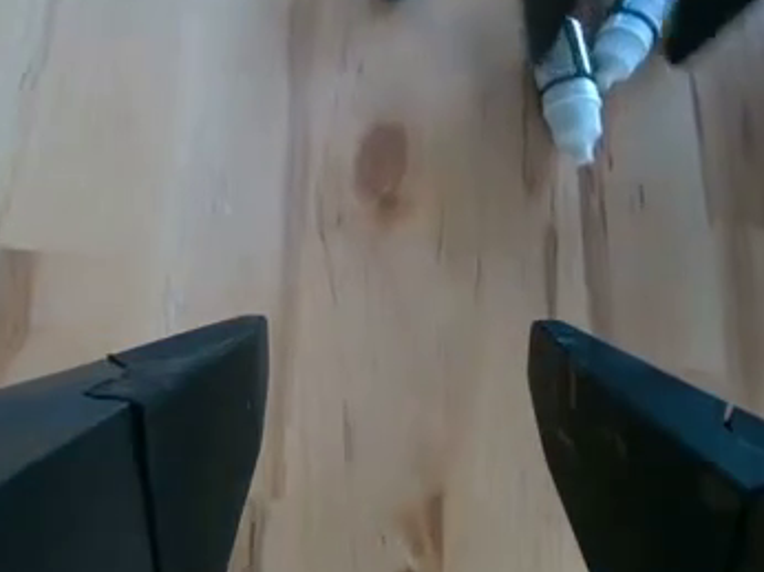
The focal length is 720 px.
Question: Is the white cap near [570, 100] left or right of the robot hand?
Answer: Right

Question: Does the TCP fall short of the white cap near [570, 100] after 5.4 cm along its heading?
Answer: Yes

